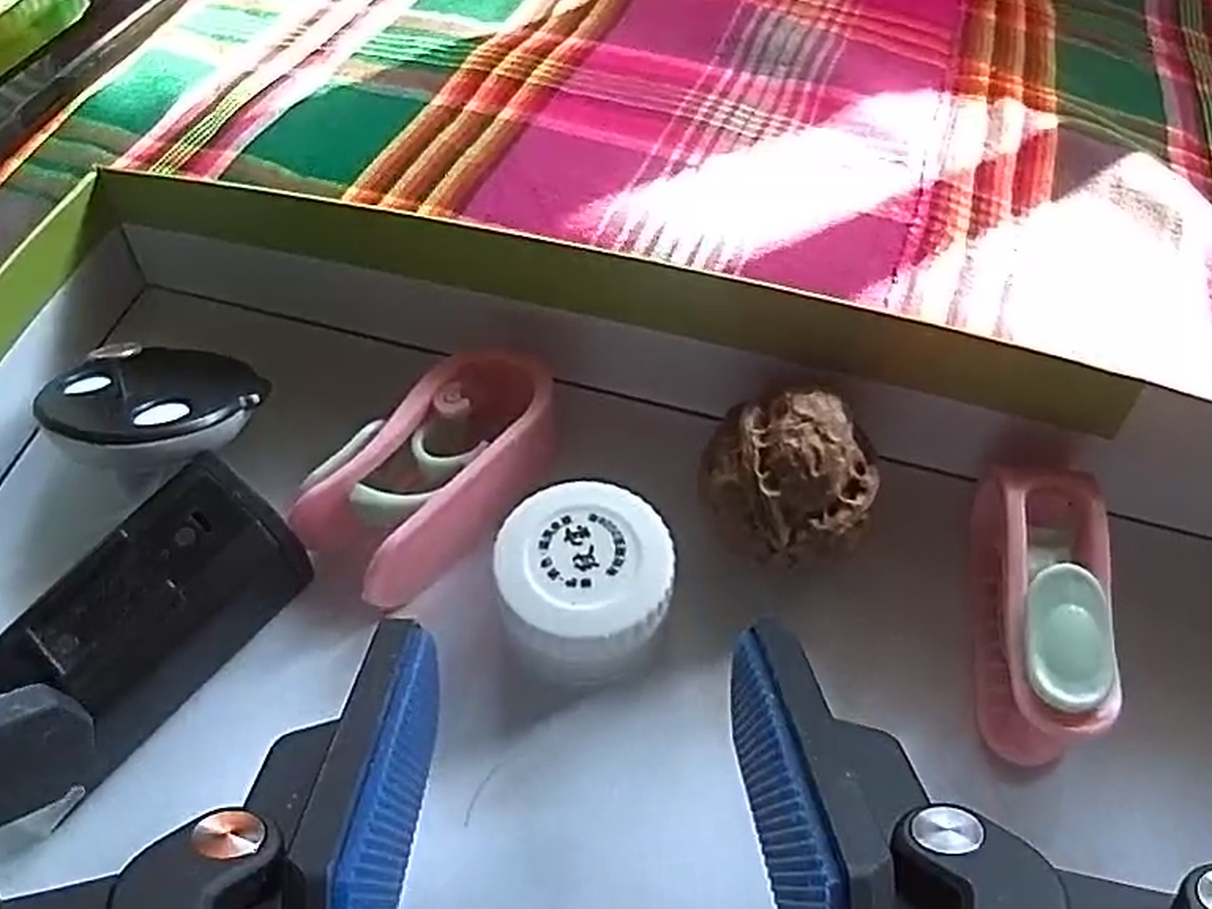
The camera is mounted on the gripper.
Q1. Would moving the pink clip leftward in the camera view bring it horizontally closer to the walnut? Format: JSON
A1. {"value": "no"}

Q2. Project the centers of the walnut and the pink clip onto the image's horizontal axis. Which end of the resulting interval, right or left, comes from the walnut? Format: JSON
A2. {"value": "right"}

